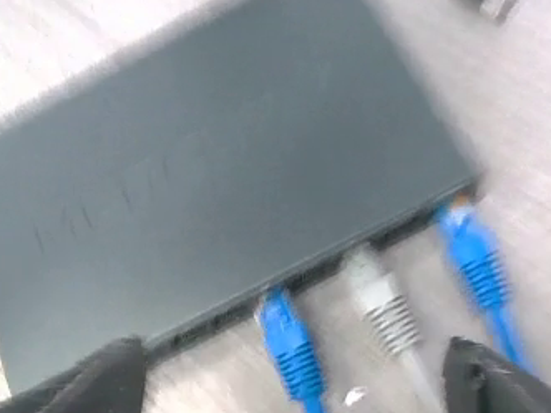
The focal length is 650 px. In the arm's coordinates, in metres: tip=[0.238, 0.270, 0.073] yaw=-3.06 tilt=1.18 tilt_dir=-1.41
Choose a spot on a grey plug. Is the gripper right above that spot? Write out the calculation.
Grey plug: at (382, 306)
Where the gripper would land: (337, 391)
Offset right in the image ~ 0.017 m
Offset up in the image ~ 0.022 m
Image right, in the arm's axes = (cos(yaw), sin(yaw)) = (cos(-3.06), sin(-3.06)) = (-0.997, -0.082)
Image up, in the arm's axes = (-sin(yaw), cos(yaw)) = (0.082, -0.997)
Move = offset right * image right + offset up * image up = 0.017 * (-0.997, -0.082) + 0.022 * (0.082, -0.997) = (-0.015, -0.023) m
Goal = tip + move = (0.238, 0.270) + (-0.015, -0.023) = (0.223, 0.247) m
Distance to move = sqrt((-0.015)**2 + (-0.023)**2) = 0.027 m
Lined up (within 0.02 m)? 0.027 >= 0.02, so no
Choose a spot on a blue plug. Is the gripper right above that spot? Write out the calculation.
Blue plug: at (287, 340)
Where the gripper would land: (337, 391)
Offset right in the image ~ -0.012 m
Offset up in the image ~ 0.013 m
Image right, in the arm's axes = (cos(yaw), sin(yaw)) = (cos(-3.06), sin(-3.06)) = (-0.997, -0.082)
Image up, in the arm's axes = (-sin(yaw), cos(yaw)) = (0.082, -0.997)
Move = offset right * image right + offset up * image up = -0.012 * (-0.997, -0.082) + 0.013 * (0.082, -0.997) = (0.013, -0.012) m
Goal = tip + move = (0.238, 0.270) + (0.013, -0.012) = (0.251, 0.258) m
Distance to move = sqrt(0.013**2 + (-0.012)**2) = 0.018 m
Lined up (within 0.02 m)? 0.018 < 0.02, so yes
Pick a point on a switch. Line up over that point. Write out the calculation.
Switch: at (208, 199)
Where the gripper would land: (337, 391)
Offset right in the image ~ -0.036 m
Offset up in the image ~ 0.056 m
Image right, in the arm's axes = (cos(yaw), sin(yaw)) = (cos(-3.06), sin(-3.06)) = (-0.997, -0.082)
Image up, in the arm's axes = (-sin(yaw), cos(yaw)) = (0.082, -0.997)
Move = offset right * image right + offset up * image up = -0.036 * (-0.997, -0.082) + 0.056 * (0.082, -0.997) = (0.040, -0.053) m
Goal = tip + move = (0.238, 0.270) + (0.040, -0.053) = (0.278, 0.217) m
Distance to move = sqrt(0.040**2 + (-0.053)**2) = 0.066 m
Lined up before the move (within 0.02 m)? 0.066 >= 0.02, so no
